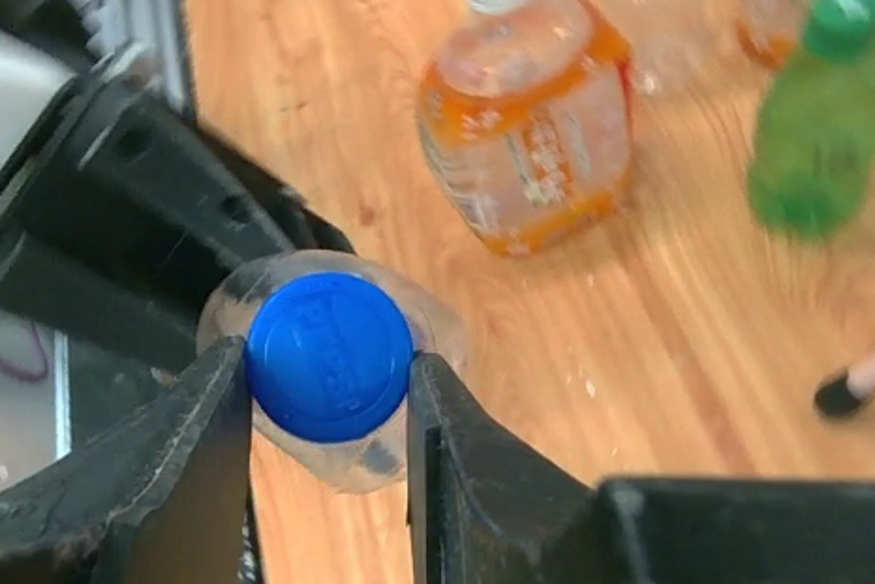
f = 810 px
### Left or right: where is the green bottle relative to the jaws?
Right

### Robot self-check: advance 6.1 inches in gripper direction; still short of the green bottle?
Yep

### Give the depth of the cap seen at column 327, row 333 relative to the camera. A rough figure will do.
5 inches

